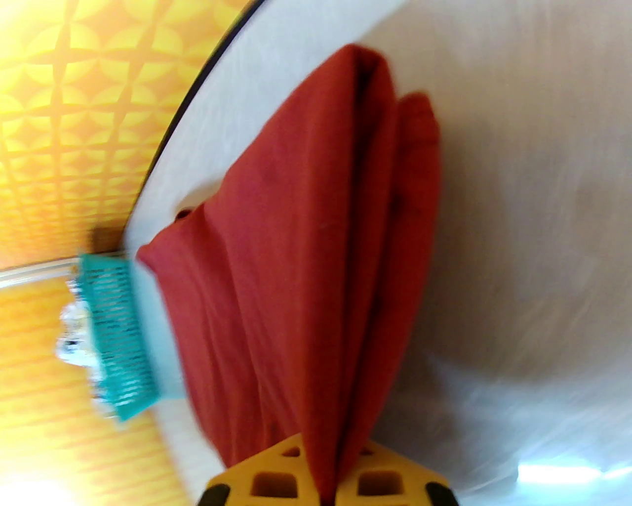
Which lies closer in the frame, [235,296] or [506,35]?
[506,35]

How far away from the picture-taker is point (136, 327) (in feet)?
1.719

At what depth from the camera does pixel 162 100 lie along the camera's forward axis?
26.5cm

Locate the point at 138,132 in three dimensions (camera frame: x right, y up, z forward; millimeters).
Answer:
(-198, 152, 303)

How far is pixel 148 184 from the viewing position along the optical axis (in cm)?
36.8

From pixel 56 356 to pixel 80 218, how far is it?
37.0 centimetres

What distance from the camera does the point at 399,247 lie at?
0.083 m

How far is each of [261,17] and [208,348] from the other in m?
0.226

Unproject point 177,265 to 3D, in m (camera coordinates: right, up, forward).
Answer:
(-0.105, 0.003, 0.233)

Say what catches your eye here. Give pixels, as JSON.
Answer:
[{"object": "red T-shirt", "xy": [296, 257]}]

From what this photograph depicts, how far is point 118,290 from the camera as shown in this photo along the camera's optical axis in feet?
1.696

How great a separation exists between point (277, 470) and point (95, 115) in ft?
1.109

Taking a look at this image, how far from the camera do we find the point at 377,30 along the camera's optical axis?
106 mm

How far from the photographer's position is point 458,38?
0.083 metres

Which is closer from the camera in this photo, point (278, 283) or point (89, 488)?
point (278, 283)

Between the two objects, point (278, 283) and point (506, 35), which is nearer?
point (506, 35)

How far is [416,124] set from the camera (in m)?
0.090

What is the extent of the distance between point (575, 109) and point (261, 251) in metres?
0.134
